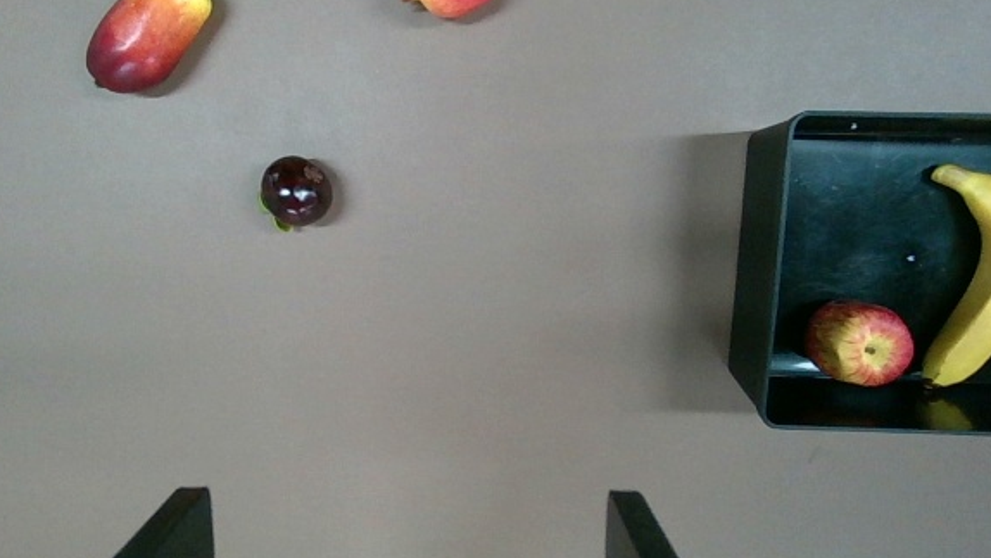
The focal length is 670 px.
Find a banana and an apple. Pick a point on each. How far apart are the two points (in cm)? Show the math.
Banana: at (972, 299), depth ≈ 56.3 cm
Apple: at (860, 344), depth ≈ 53.6 cm
Difference in the image plane ≈ 11.8 cm
Depth difference = 56.3 - 53.6 = 2.7 cm
Distance = √(difference in the image plane² + depth difference²) = √(11.8² + 2.7²) = 12.1 cm
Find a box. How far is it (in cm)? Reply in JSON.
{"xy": [762, 265], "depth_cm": 52.9}
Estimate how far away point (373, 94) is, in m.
0.591
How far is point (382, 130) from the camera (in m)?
0.596
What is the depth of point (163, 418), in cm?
65.4
